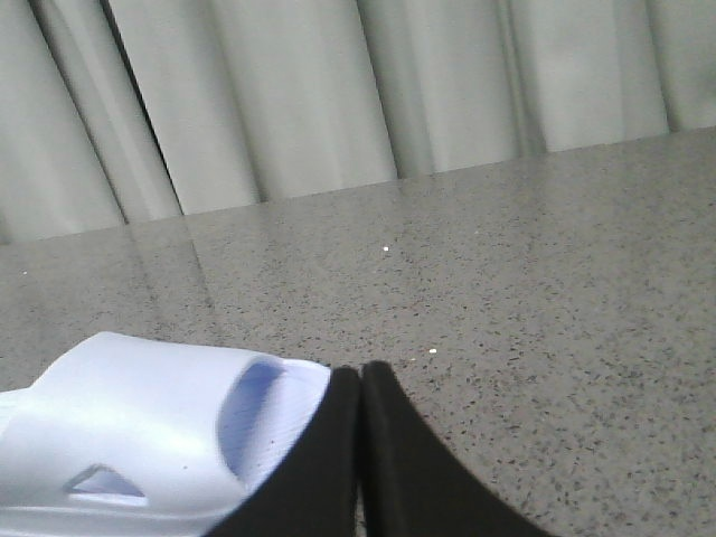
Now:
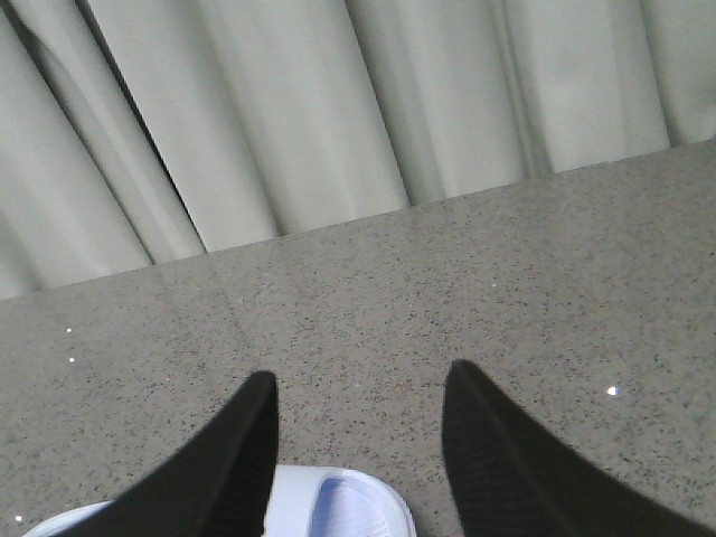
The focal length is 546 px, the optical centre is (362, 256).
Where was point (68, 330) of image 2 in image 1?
[24, 273]
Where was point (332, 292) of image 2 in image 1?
[306, 243]
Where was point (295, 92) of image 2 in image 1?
[290, 51]
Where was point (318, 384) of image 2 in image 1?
[275, 311]
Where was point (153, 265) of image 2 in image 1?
[126, 224]
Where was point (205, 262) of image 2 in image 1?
[180, 222]
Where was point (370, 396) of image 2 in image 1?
[330, 320]
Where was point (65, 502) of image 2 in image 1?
out of view
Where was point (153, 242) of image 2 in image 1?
[130, 200]
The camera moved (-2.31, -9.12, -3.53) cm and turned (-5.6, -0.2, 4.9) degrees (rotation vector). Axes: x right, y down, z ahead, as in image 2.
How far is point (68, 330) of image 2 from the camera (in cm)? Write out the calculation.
Match in image 1: (24, 273)
Lens distortion: small
With the camera's turn undone = (24, 273) rotated by (5.6, 0.2, -4.9) degrees = (27, 248)
Disparity in y = 248 - 330 = -82 px
Pixels from centre = 248 - 256 = -8 px
Depth = (focal length * move down - pixels from centre * move ahead) / disparity = (546 * (-9.12) - (-8) * (-3.53)) / (-82) = (-4979.52 - 28.24) / (-82) = -5007.76 / (-82) = 61.1 cm
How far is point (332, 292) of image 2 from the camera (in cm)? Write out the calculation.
Match in image 1: (306, 243)
Lens distortion: small
With the camera's turn undone = (306, 243) rotated by (5.6, 0.2, -4.9) degrees = (304, 194)
Disparity in y = 194 - 292 = -98 px
Pixels from centre = 194 - 256 = -62 px
Depth = (focal length * move down - pixels from centre * move ahead) / disparity = (546 * (-9.12) - (-62) * (-3.53)) / (-98) = (-4979.52 - 218.86) / (-98) = -5198.38 / (-98) = 53.0 cm
